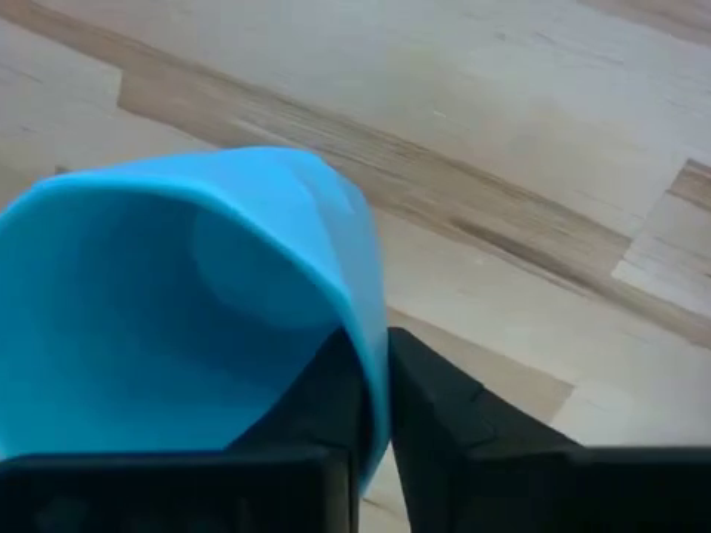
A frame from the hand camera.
Q: What's the distance between the empty blue mug at (162,310) and pixel (613,370) in centimeters?
A: about 15 cm
Q: How far is pixel (624,135) from me, looking through this camera in centimeters?
A: about 15 cm
Q: What's farther from the viewpoint: pixel (132,125) or the empty blue mug at (162,310)?
A: pixel (132,125)
